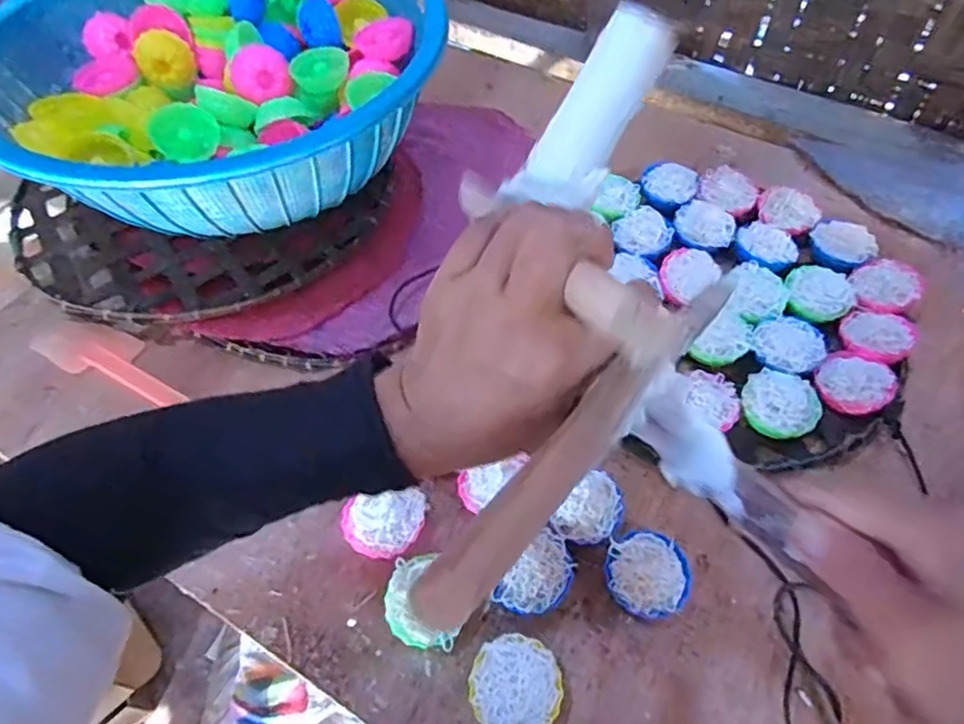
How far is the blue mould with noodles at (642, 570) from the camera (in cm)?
46.9
